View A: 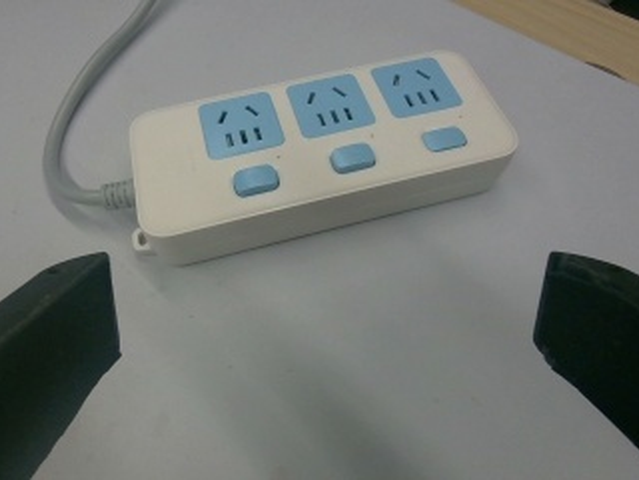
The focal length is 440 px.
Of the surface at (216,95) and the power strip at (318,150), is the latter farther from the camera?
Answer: No.
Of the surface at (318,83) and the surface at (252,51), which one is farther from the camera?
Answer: The surface at (252,51).
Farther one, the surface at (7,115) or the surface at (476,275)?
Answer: The surface at (7,115).
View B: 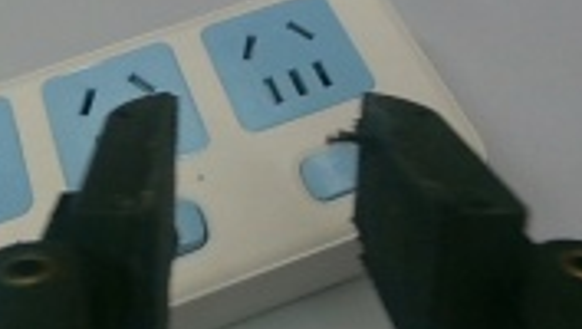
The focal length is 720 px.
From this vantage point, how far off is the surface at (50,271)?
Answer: 7.1cm.
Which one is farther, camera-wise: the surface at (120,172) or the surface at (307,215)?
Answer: The surface at (307,215).
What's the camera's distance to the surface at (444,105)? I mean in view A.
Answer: 20.1cm.
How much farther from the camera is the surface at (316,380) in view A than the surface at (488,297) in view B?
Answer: 9.0cm.
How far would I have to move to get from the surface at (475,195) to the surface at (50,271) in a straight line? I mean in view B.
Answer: 4.5cm.
